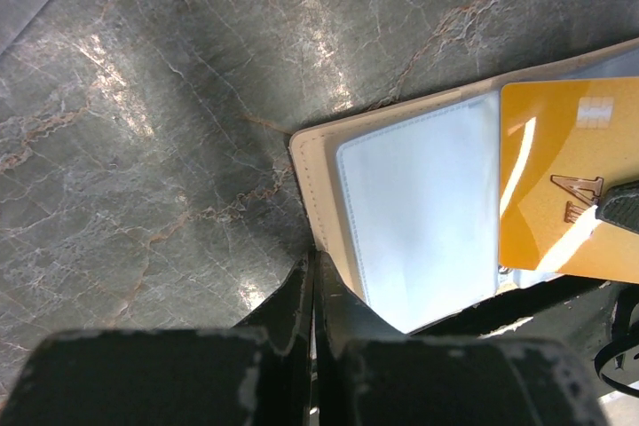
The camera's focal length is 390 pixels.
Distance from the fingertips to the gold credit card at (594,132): 10.4 centimeters.
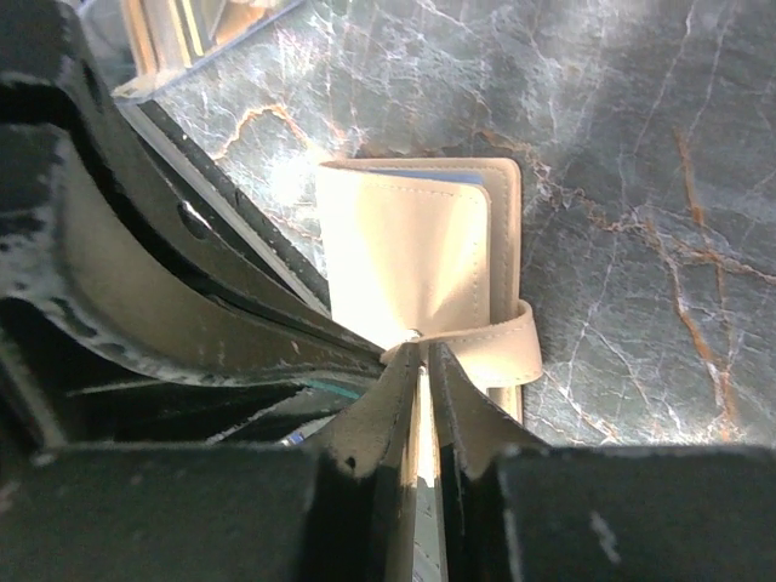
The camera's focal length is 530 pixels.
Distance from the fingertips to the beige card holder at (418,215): 4.0 centimeters.
